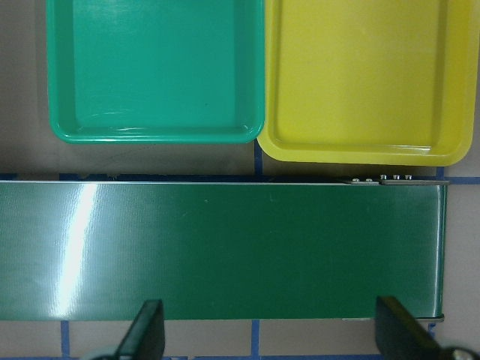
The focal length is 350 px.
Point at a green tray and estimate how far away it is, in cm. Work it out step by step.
Location: (145, 70)
Endpoints: (48, 71), (263, 71)
Span in pixels = 263 - 48 = 215 px
Real span ≈ 24.6 cm
Depth = focal length * real span / span in pixels = 350 * 24.6 / 215 = 40.0 cm
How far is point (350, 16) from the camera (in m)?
0.428
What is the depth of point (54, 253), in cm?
36.9
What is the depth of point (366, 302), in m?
0.384
